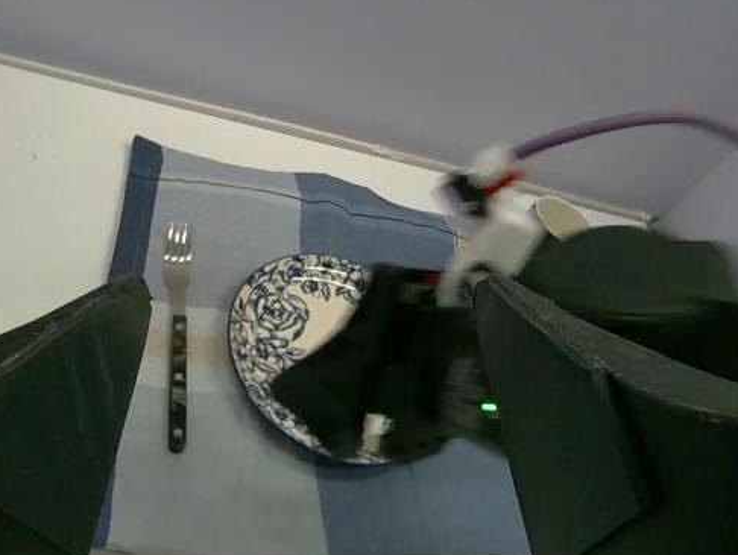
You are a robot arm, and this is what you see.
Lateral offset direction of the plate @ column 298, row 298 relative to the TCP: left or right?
Left.

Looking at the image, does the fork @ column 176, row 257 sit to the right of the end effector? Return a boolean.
False

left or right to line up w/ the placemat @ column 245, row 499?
Left.

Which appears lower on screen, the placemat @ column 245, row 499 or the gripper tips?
The placemat @ column 245, row 499.

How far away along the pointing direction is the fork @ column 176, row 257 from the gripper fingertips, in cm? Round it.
24 cm.

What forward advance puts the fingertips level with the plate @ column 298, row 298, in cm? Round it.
22 cm.

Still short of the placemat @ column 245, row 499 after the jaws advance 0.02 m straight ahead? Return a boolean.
True

